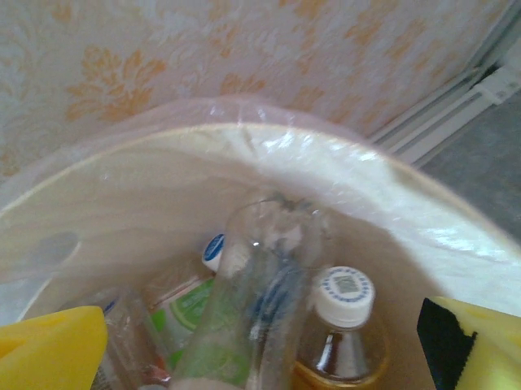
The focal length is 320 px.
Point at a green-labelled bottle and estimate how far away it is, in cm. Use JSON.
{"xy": [191, 313], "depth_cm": 22.8}
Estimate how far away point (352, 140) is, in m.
0.134
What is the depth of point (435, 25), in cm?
35.6
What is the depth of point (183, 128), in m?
0.140
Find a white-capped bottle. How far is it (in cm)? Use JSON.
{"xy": [343, 318], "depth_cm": 17.0}
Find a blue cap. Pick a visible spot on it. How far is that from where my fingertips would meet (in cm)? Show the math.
Where the fingertips would meet: pixel (260, 314), depth ≈ 9.4 cm
Blue cap: pixel (213, 249), depth ≈ 24.5 cm
Forward = object depth − fingertip depth = 24.5 − 9.4 = 15.1 cm
Right of the fingertips ≈ -3.4 cm
Down from the fingertips ≈ 0.7 cm
Total distance = √(forward² + right² + down²) = √(15.1² + (-3.4)² + 0.7²) = 15.5 cm
